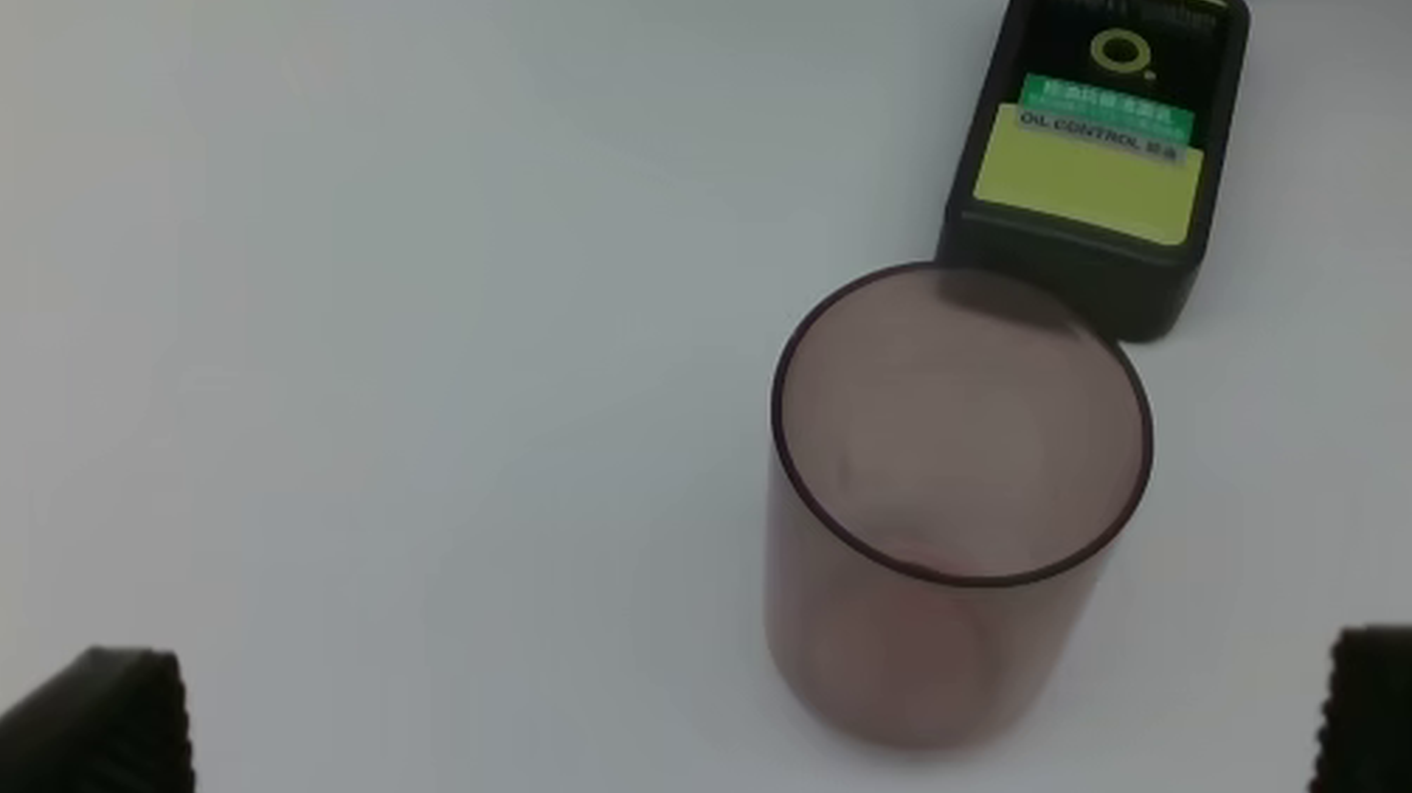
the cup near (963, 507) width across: 6.3 centimetres
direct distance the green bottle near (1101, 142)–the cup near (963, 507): 10.9 centimetres
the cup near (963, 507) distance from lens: 38.1 centimetres
